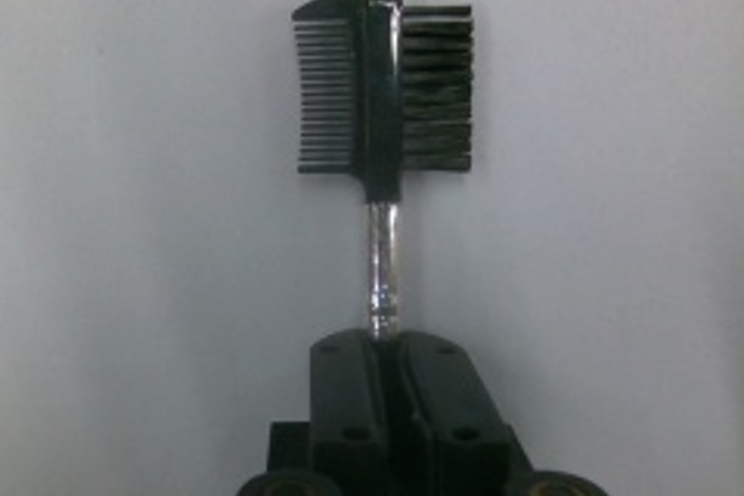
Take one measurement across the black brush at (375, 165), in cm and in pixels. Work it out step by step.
True size ≈ 2.6 cm
Edge pixels: (299, 165), (469, 165)
Size in the image = 469 - 299 = 170 px
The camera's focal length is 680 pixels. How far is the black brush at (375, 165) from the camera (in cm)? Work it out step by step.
Distance from the camera = focal length × true size / size in the image = 680 × 2.6 / 170 = 10.4 cm
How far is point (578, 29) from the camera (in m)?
0.097
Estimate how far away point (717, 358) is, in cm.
10.4
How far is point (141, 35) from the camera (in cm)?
10.2
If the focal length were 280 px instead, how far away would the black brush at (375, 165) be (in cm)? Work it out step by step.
Distance from the camera = focal length × true size / size in the image = 280 × 2.6 / 170 = 4.3 cm
